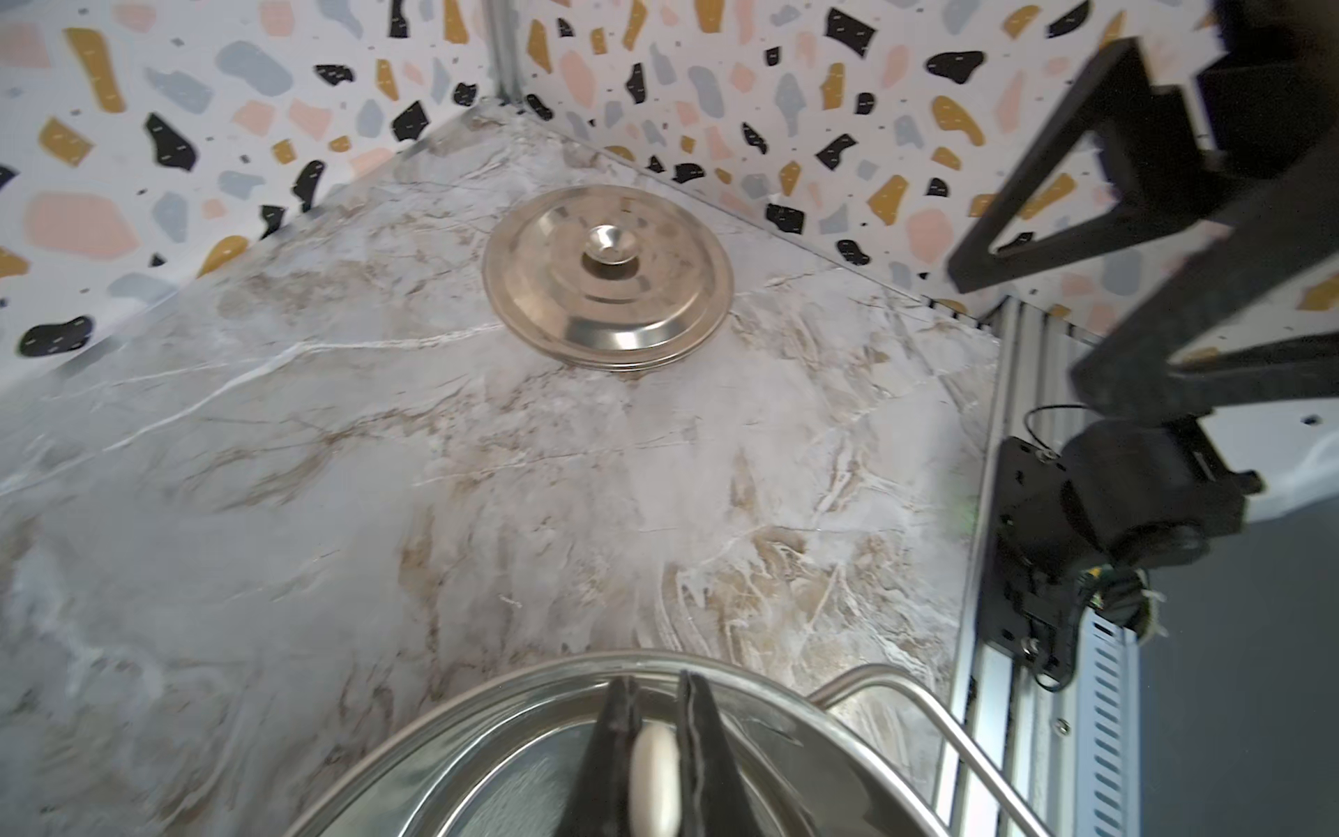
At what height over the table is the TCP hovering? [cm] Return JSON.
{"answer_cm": 24}
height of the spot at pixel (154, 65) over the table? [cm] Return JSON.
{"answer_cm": 12}
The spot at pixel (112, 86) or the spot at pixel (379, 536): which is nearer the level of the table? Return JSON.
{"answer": "spot at pixel (379, 536)"}
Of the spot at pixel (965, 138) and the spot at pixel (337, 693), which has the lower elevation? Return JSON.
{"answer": "spot at pixel (337, 693)"}
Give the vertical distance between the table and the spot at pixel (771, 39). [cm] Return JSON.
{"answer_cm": 14}
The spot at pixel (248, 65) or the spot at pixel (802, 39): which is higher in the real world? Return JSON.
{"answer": "spot at pixel (802, 39)"}
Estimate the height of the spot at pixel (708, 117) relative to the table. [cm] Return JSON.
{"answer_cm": 5}
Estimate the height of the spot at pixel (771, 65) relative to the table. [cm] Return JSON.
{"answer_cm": 12}
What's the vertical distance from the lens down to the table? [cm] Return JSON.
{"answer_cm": 35}
